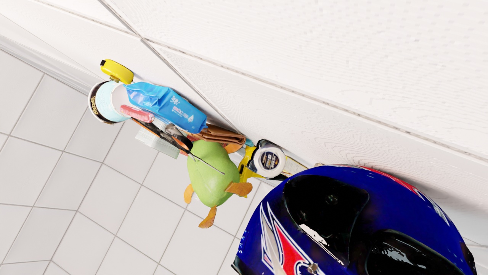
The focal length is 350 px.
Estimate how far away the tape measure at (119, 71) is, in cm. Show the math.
Opposite edges: (100, 63), (132, 81)
True span ≈ 6.7 cm
Span in pixels = √((132 − 100)² + (81 − 63)²) = 37 px
Distance = focal length × true span ÷ span in pixels = 350 × 6.7 ÷ 37 = 63.4 cm
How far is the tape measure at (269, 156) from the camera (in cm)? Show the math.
Opposite edges: (275, 144), (260, 175)
True span ≈ 6.6 cm
Span in pixels = √((275 − 260)² + (175 − 144)²) = 34 px
Distance = focal length × true span ÷ span in pixels = 350 × 6.6 ÷ 34 = 67.9 cm
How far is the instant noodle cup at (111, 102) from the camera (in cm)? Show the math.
Opposite edges: (88, 106), (136, 106)
True span ≈ 10.8 cm
Span in pixels = 136 − 88 = 48 px
Distance = focal length × true span ÷ span in pixels = 350 × 10.8 ÷ 48 = 78.8 cm
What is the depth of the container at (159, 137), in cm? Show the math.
Opposite edges: (131, 118), (188, 152)
True span ≈ 16.2 cm
Span in pixels = √((188 − 131)² + (152 − 118)²) = 66 px
Distance = focal length × true span ÷ span in pixels = 350 × 16.2 ÷ 66 = 85.9 cm
